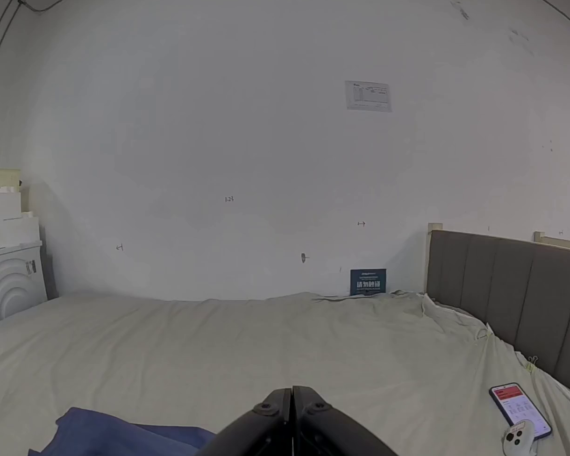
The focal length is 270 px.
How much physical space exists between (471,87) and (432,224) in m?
0.876

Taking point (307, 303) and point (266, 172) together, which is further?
point (266, 172)

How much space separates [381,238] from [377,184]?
257 millimetres

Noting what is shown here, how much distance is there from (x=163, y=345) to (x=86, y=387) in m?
0.271

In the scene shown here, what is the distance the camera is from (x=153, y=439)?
0.308 m

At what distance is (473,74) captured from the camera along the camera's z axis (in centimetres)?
112.8

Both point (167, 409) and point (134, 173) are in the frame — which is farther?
point (134, 173)

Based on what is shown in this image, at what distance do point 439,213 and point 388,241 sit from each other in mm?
307

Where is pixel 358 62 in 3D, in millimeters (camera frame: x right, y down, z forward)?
(351, -860, 1175)

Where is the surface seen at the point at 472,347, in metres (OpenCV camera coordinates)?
(0.486, 0.290, 0.520)

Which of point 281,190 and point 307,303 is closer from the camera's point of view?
point 307,303

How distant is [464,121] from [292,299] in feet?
4.218

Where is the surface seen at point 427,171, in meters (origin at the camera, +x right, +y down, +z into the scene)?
(0.687, -0.299, 1.171)

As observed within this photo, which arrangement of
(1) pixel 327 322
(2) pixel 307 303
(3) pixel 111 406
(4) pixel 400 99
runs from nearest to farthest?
1. (3) pixel 111 406
2. (1) pixel 327 322
3. (2) pixel 307 303
4. (4) pixel 400 99

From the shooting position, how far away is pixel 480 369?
42.3 centimetres

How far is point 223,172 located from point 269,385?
981mm

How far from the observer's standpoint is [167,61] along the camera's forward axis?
4.015 ft

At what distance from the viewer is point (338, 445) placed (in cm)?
5.4

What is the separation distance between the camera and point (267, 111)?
1209 mm

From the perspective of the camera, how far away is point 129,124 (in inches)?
49.15

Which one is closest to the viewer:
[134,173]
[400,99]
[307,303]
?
[307,303]

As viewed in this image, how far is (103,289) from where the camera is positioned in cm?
128.1

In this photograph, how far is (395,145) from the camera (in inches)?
46.44
